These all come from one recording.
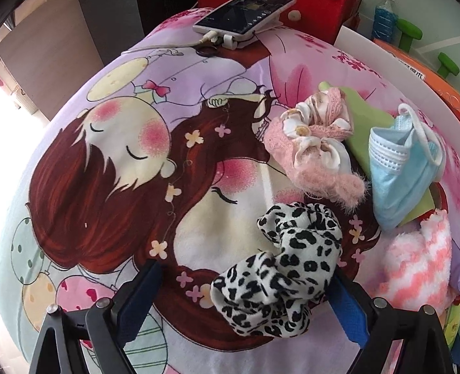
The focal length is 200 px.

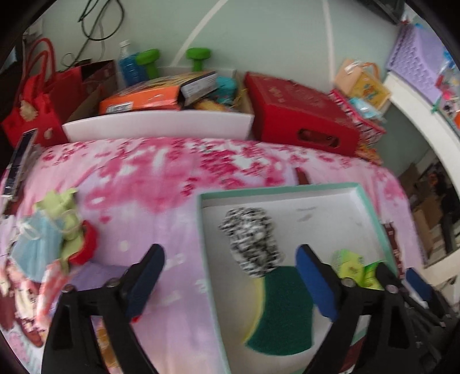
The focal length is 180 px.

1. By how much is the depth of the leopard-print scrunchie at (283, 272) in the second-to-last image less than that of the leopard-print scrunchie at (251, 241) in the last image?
68 mm
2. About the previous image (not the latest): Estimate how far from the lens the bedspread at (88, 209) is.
119 mm
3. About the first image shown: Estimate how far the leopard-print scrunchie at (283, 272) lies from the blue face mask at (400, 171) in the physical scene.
79 mm
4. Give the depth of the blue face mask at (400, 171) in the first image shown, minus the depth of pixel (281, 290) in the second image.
-78 mm
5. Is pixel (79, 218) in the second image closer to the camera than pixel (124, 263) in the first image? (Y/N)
N
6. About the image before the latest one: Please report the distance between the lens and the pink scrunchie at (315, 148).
102 mm
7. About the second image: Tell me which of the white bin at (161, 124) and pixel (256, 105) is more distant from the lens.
pixel (256, 105)
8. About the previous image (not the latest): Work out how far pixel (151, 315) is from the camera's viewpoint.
98 mm
